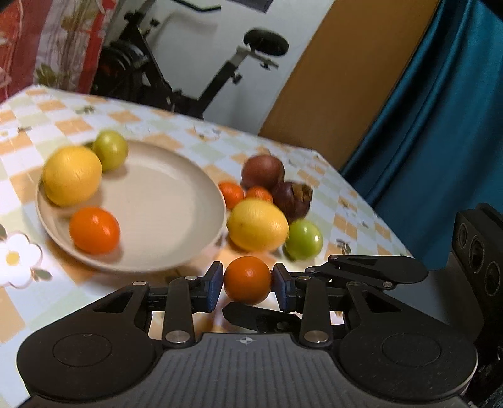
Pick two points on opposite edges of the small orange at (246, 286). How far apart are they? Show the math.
Real size: about 3.2 cm
Endpoints: (245, 304), (249, 256)
Apparent size = sqrt((249 - 245)^2 + (304 - 256)^2) = 48 px
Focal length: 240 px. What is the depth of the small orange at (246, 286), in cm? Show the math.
Depth = focal length * real size / apparent size = 240 * 3.2 / 48 = 16.0 cm
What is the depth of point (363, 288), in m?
0.090
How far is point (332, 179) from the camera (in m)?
0.613
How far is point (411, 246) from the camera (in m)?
0.529
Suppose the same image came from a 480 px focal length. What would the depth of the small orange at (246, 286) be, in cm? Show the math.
Depth = focal length * real size / apparent size = 480 * 3.2 / 48 = 32.0 cm
